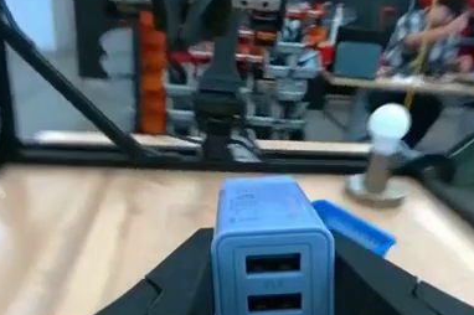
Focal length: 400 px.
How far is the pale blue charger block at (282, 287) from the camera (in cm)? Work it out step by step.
True size ≈ 2.6 cm
Endpoints: (215, 287), (333, 287)
Size in pixels = 333 - 215 = 118 px
Depth = focal length · true size / size in pixels = 400 · 2.6 / 118 = 8.8 cm
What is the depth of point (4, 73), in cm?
62.1
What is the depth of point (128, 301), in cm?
6.6
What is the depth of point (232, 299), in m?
0.09
